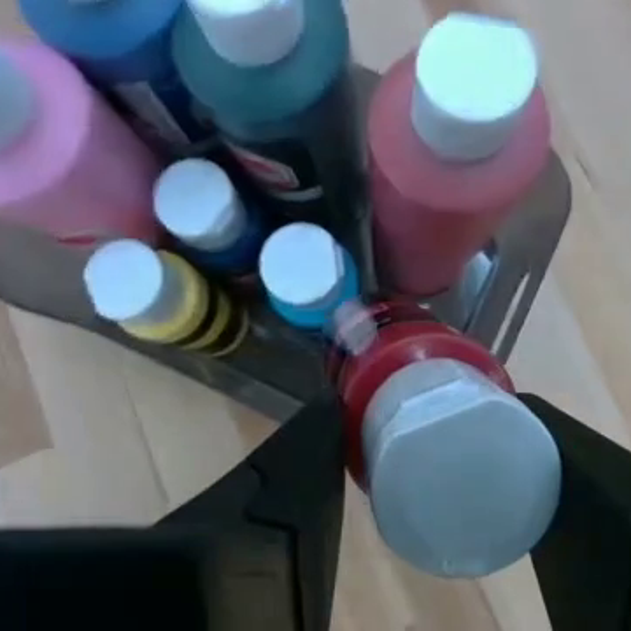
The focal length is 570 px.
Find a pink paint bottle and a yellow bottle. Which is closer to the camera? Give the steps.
Pink paint bottle: at (28, 149), depth ≈ 15.0 cm
Yellow bottle: at (153, 295), depth ≈ 18.5 cm
Compare the depths: 15.0 < 18.5
Answer: pink paint bottle
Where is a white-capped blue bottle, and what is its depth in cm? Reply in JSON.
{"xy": [309, 269], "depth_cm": 18.7}
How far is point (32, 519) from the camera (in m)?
0.275
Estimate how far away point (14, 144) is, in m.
0.148
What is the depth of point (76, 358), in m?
0.285
